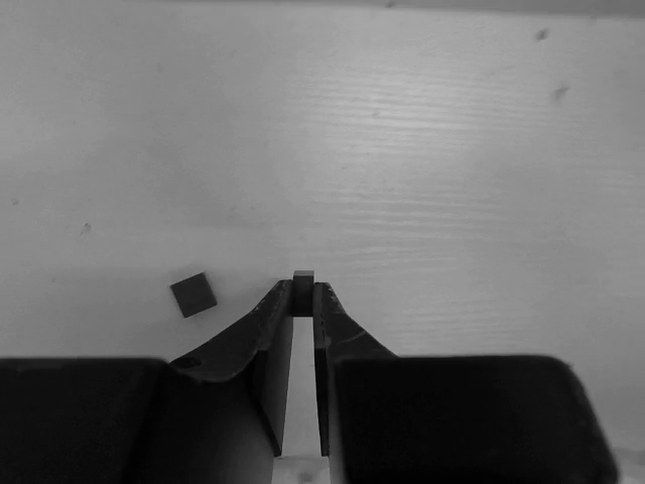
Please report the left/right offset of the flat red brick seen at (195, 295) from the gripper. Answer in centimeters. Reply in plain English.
Roughly 5.1 centimeters to the left.
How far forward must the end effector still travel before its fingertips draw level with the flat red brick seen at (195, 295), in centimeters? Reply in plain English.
Around 1.1 centimeters forward.
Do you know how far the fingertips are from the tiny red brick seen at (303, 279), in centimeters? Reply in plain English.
roughly 0.6 centimeters
